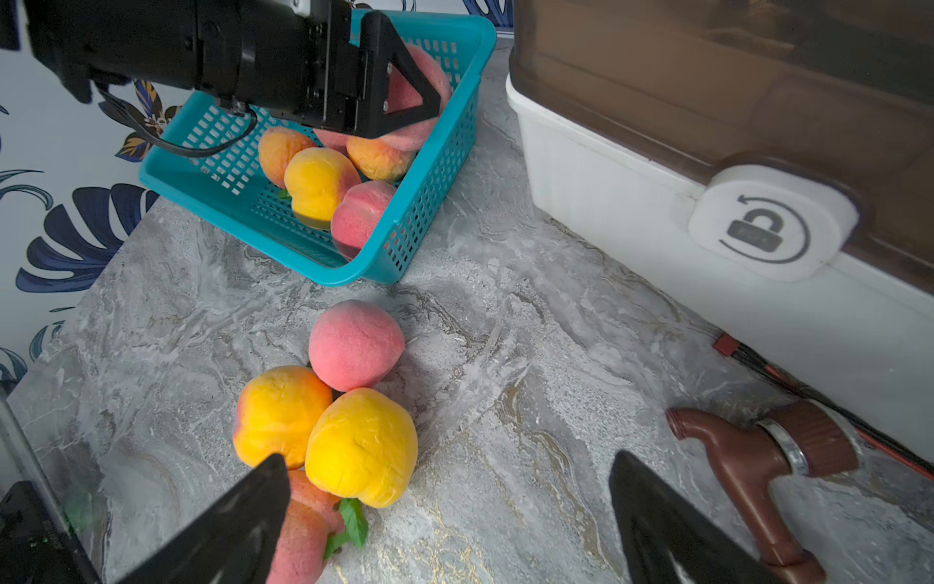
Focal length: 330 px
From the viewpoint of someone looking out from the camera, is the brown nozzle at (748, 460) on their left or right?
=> right
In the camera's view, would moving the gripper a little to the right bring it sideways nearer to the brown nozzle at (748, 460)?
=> yes
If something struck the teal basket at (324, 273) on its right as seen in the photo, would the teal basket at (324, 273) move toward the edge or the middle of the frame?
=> the edge
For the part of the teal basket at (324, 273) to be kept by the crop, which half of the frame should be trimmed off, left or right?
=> right
